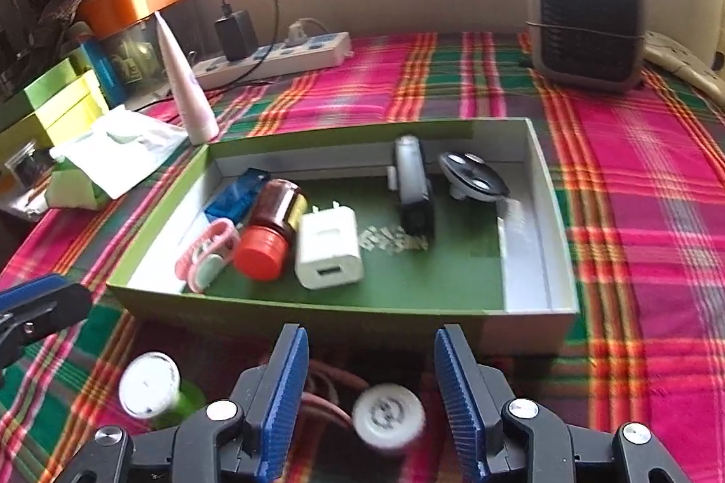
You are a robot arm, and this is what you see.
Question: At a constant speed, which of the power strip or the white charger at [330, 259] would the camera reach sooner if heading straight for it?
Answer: the white charger

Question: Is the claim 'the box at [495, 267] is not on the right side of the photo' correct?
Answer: no

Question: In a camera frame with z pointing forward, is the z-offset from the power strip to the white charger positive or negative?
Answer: negative

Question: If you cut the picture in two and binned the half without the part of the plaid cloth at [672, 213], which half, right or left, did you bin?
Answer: left

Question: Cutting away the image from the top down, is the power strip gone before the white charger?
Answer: yes

